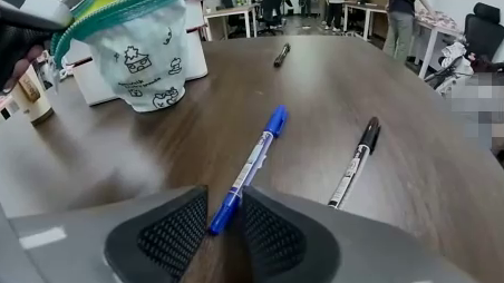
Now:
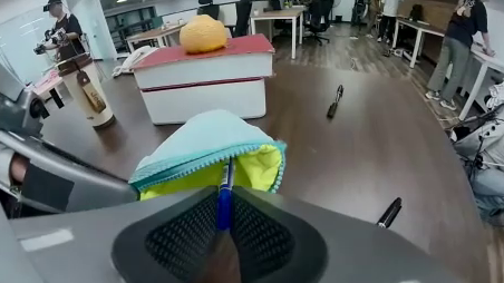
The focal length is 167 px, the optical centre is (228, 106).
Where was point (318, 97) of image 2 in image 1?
[265, 54]
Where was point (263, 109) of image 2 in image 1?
[204, 69]
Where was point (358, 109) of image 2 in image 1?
[311, 60]
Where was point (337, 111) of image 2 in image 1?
[286, 61]
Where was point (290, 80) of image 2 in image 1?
[235, 48]
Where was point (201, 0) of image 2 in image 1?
hidden
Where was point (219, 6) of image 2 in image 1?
hidden
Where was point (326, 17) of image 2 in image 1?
[277, 10]
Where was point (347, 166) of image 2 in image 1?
[303, 102]
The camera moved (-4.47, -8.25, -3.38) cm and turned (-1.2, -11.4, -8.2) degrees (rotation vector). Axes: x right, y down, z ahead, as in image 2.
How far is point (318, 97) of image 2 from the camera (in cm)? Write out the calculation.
Match in image 1: (265, 54)
Lens distortion: too large to triangulate
Depth by eye ≈ 37.5 cm
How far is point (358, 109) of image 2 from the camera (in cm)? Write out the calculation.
Match in image 1: (311, 60)
Lens distortion: too large to triangulate
Depth by eye ≈ 31.4 cm
